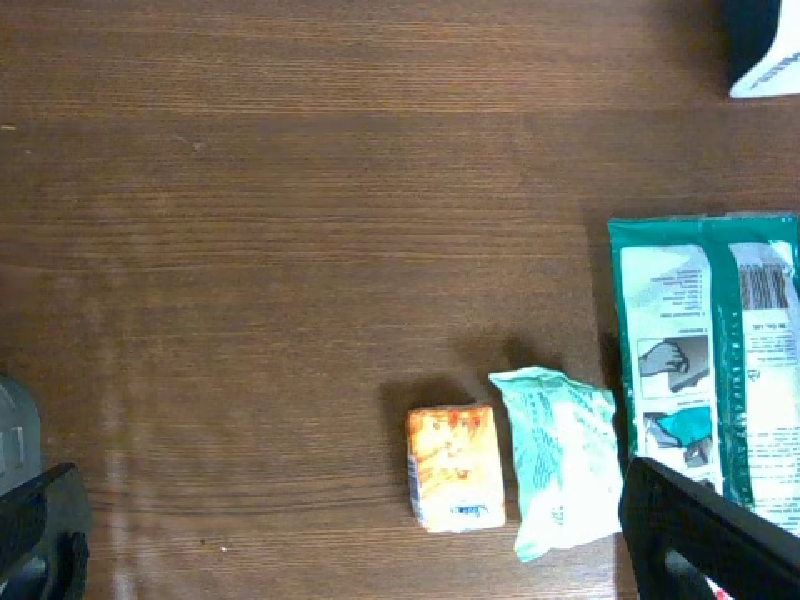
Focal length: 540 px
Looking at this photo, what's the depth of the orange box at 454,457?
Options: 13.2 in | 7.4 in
13.2 in
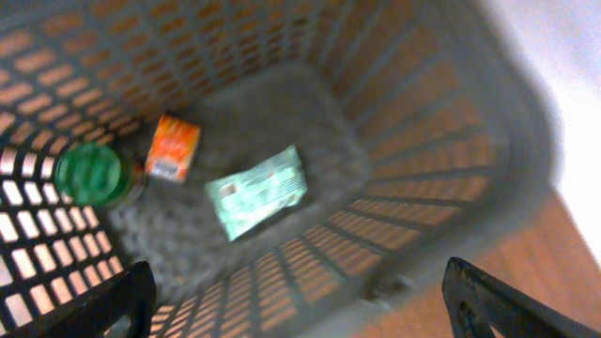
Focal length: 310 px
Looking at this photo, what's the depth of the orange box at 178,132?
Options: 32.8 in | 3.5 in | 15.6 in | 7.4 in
15.6 in
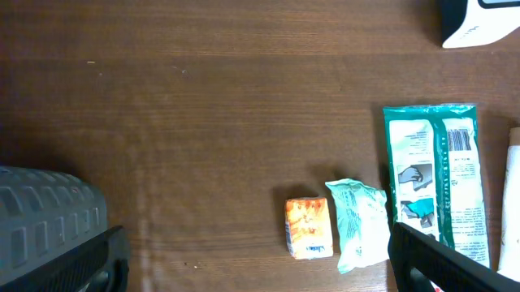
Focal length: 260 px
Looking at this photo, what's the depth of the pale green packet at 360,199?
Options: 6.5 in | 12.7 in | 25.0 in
12.7 in
